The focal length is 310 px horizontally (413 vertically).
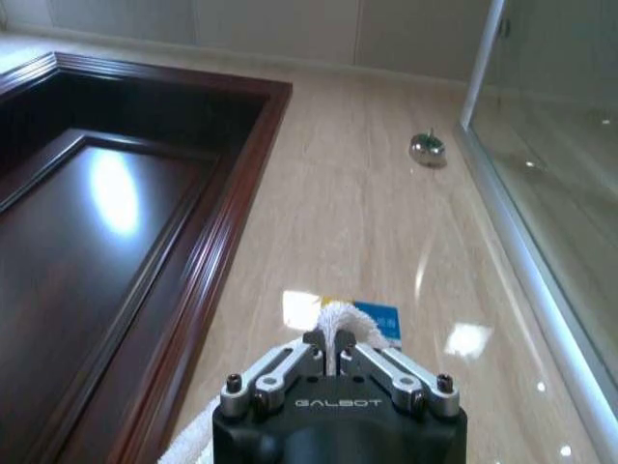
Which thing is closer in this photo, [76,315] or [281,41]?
[76,315]

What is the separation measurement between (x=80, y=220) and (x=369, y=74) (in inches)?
40.56

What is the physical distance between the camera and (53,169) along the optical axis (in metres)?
0.876

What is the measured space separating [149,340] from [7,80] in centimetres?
84.2

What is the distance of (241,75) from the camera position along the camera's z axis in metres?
1.062

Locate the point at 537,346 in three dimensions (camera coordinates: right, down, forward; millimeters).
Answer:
(349, 126, 480)

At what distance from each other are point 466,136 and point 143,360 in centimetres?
87.1

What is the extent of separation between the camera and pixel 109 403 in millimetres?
488

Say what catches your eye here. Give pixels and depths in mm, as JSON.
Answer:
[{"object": "towel", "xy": [340, 318], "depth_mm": 216}]

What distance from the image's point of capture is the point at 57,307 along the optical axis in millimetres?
590

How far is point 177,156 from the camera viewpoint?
0.973 metres

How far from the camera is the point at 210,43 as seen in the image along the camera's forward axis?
4.034 feet

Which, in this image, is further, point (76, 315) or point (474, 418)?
point (76, 315)

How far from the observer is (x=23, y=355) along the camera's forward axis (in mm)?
529

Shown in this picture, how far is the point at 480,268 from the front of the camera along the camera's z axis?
58.3 centimetres

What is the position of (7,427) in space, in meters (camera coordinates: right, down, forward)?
(-0.449, 0.210, 0.460)

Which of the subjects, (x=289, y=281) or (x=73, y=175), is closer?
(x=289, y=281)

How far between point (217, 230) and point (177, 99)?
0.617 metres
